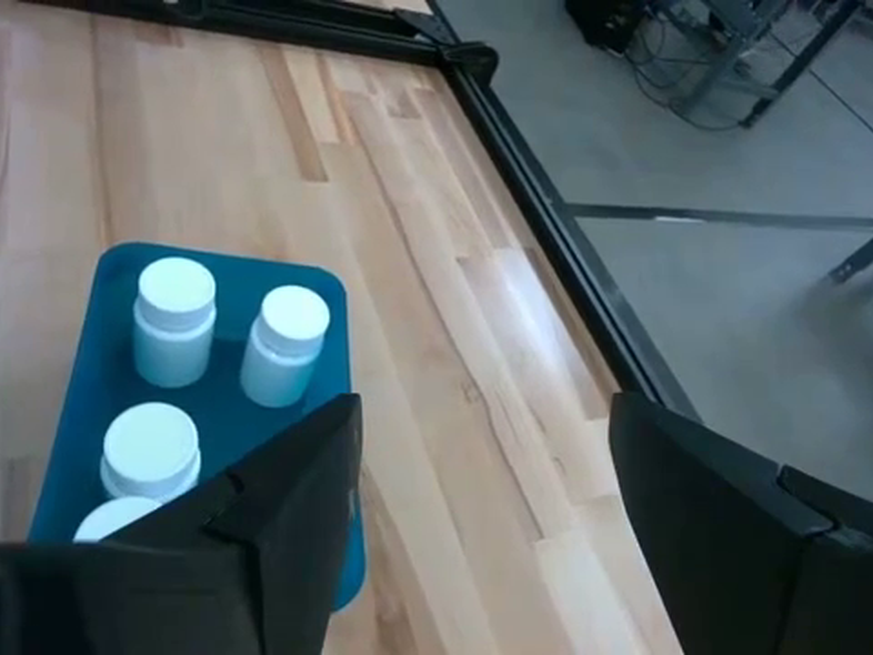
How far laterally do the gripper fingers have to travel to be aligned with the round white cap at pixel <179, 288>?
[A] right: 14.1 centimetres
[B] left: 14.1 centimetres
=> B
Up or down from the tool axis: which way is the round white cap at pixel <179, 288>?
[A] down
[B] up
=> A
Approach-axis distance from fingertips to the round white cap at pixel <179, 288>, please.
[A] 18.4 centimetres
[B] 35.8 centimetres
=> A
